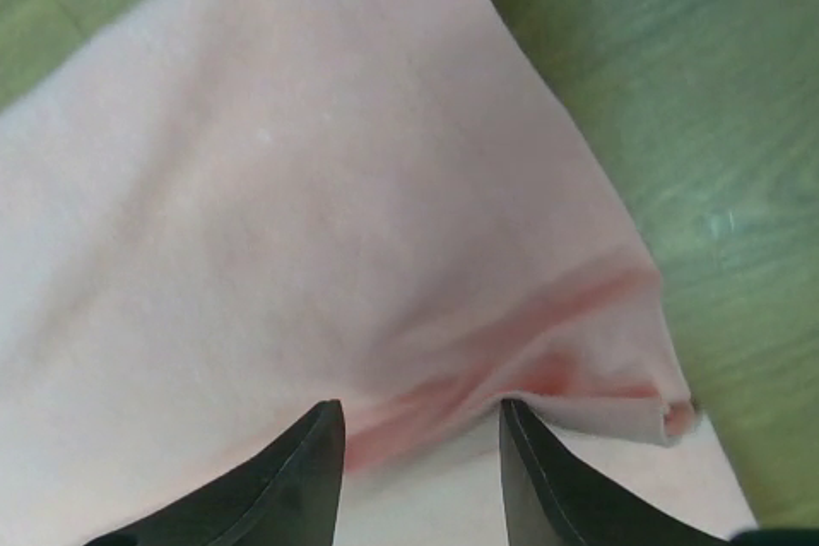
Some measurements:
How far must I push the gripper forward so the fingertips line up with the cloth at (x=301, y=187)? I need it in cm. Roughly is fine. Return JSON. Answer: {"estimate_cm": 5}
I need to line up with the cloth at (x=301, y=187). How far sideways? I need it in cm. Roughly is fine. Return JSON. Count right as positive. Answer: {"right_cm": -3}
